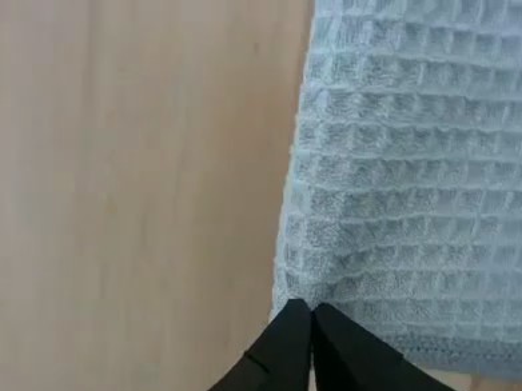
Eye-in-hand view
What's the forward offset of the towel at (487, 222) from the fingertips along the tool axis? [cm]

1.0 cm.

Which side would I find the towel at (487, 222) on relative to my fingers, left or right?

Right.

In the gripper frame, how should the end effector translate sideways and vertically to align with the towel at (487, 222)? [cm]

Right: 4.6 cm, then up: 2.3 cm.

